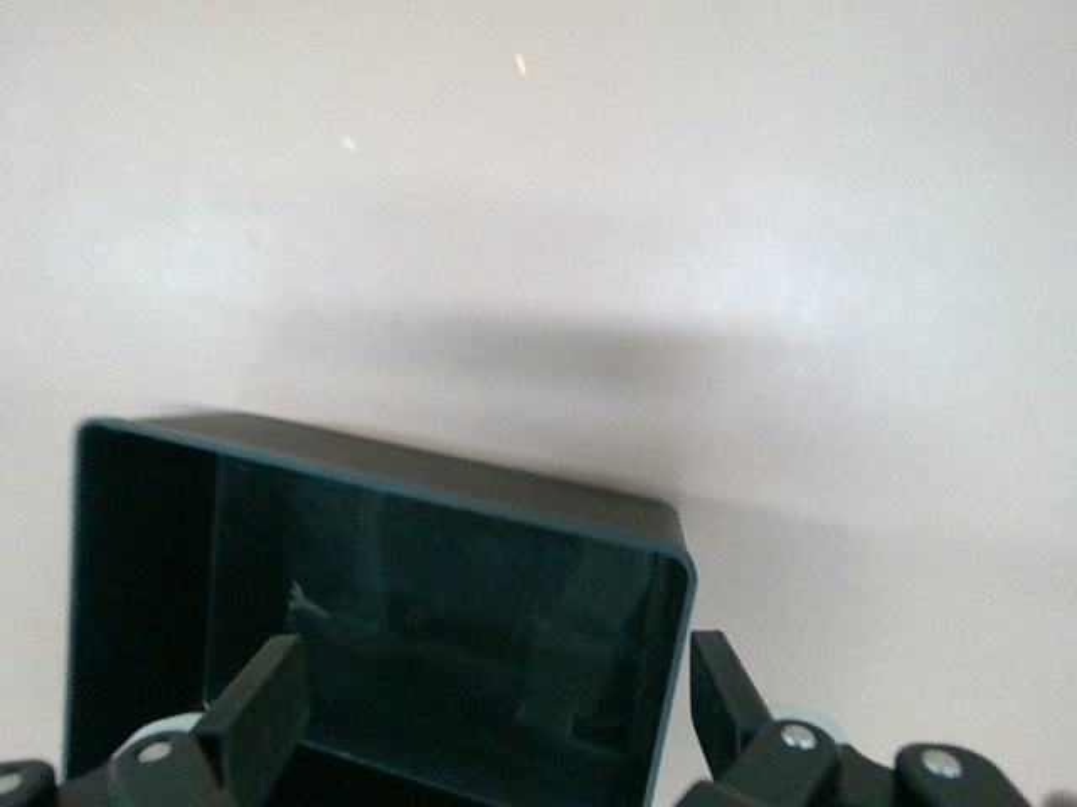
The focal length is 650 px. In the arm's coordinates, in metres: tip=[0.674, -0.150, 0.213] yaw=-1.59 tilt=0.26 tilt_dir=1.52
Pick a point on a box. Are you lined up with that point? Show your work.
Box: at (492, 614)
Going straight down, the gripper lands at: (588, 511)
Error right in the picture ≈ -0.078 m
Error up in the picture ≈ -0.097 m
Picture right, in the arm's axes = (cos(yaw), sin(yaw)) = (cos(-1.59), sin(-1.59)) = (-0.019, -1.000)
Picture up, in the arm's axes = (-sin(yaw), cos(yaw)) = (1.000, -0.019)
Move = error right * picture right + error up * picture up = -0.078 * (-0.019, -1.000) + (-0.097) * (1.000, -0.019) = (-0.096, 0.080) m
Target = tip + move = (0.674, -0.150) + (-0.096, 0.080) = (0.578, -0.070) m
Length of the move = sqrt((-0.096)^2 + 0.080^2) = 0.125 m
Lined up (within 0.02 m)? 0.125 >= 0.02, so no
